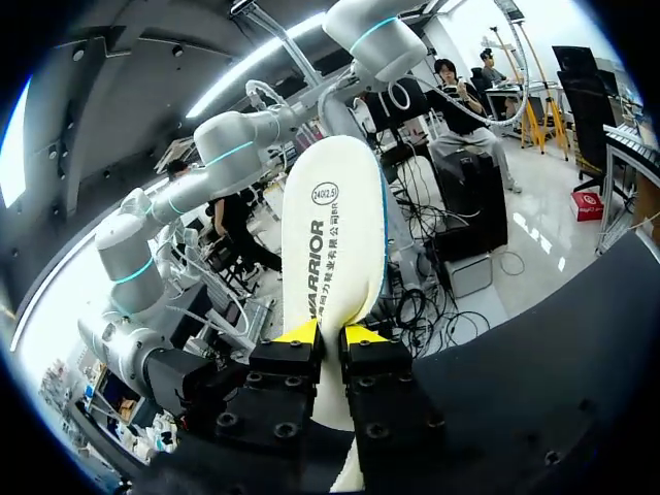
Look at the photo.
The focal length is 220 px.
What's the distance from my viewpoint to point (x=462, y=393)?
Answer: 7.8 inches from the camera.
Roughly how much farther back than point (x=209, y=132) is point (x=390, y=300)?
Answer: Looks like 28.1 inches.
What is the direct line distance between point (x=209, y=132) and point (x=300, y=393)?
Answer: Around 18.6 inches.
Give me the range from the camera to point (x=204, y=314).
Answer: Around 43.9 inches.
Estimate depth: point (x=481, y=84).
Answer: About 84.1 inches.
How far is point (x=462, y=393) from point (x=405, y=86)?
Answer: Close to 55.0 inches.
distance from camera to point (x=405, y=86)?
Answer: Around 39.0 inches.
